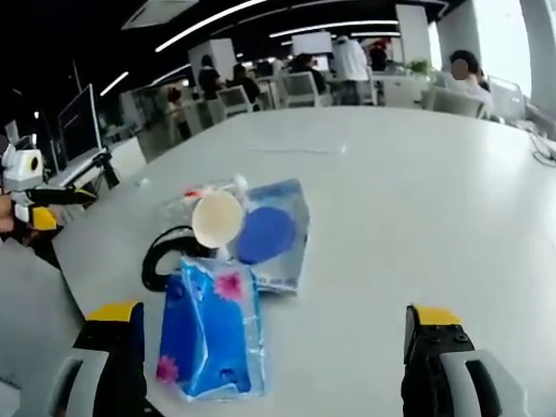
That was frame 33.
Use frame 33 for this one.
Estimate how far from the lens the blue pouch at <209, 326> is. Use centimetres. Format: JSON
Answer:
{"answer_cm": 18.1}
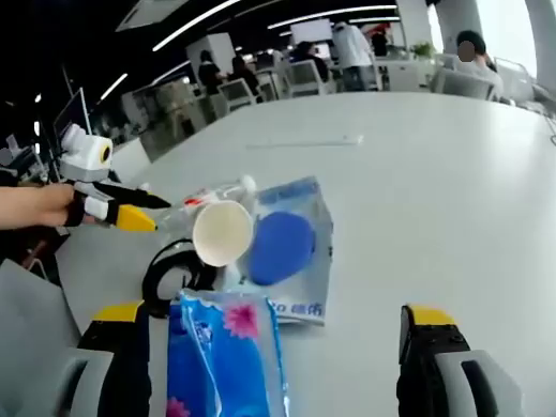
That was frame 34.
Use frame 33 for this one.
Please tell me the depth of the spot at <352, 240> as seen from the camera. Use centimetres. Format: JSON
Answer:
{"answer_cm": 28.7}
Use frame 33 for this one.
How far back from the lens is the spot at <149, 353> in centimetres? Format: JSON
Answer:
{"answer_cm": 18.6}
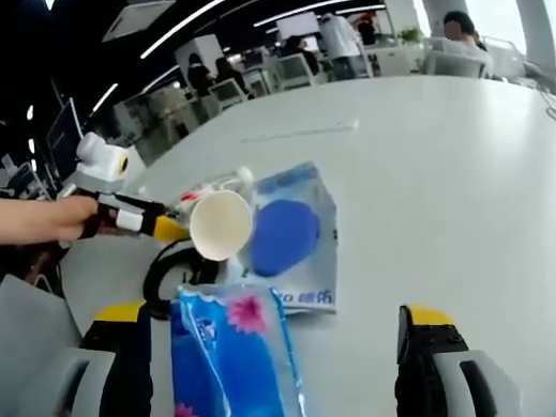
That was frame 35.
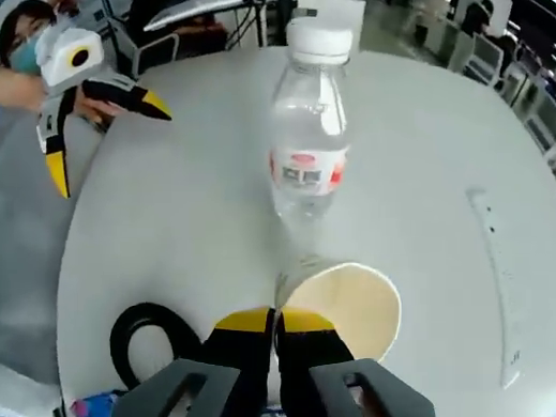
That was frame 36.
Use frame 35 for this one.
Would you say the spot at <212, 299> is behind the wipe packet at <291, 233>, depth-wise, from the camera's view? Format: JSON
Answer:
{"answer": false}
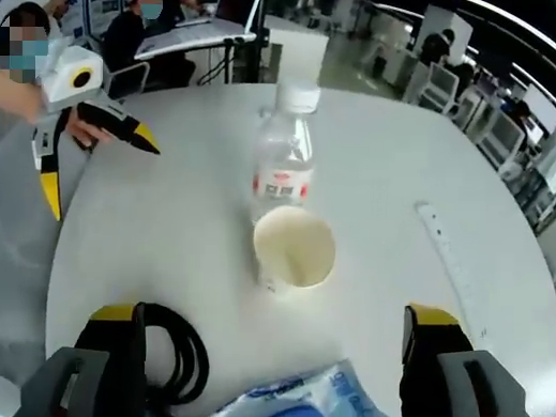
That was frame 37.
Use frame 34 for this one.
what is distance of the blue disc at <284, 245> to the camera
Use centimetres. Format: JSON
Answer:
{"answer_cm": 26.5}
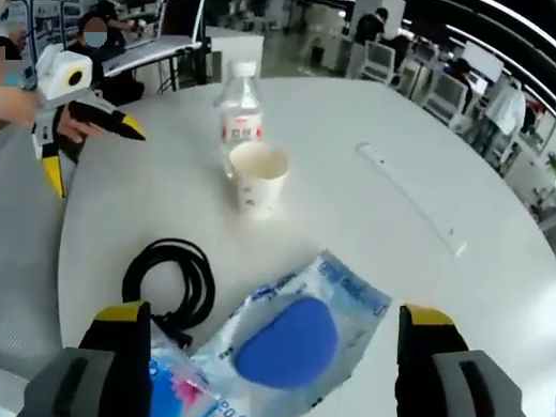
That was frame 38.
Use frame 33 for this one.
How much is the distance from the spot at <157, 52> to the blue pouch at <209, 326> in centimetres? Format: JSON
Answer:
{"answer_cm": 601.5}
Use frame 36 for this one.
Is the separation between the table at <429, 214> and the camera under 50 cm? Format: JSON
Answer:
{"answer": true}
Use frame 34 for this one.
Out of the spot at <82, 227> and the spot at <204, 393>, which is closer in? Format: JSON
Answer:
{"answer": "spot at <204, 393>"}
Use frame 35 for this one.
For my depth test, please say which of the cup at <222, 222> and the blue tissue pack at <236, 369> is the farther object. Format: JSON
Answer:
{"answer": "cup"}
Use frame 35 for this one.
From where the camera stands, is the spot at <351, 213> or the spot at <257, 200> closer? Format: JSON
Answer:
{"answer": "spot at <351, 213>"}
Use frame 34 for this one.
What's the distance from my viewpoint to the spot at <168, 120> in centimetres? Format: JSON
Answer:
{"answer_cm": 434.9}
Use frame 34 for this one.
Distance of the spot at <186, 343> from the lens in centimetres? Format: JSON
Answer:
{"answer_cm": 16.0}
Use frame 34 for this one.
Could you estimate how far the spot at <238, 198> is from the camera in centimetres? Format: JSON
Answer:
{"answer_cm": 34.5}
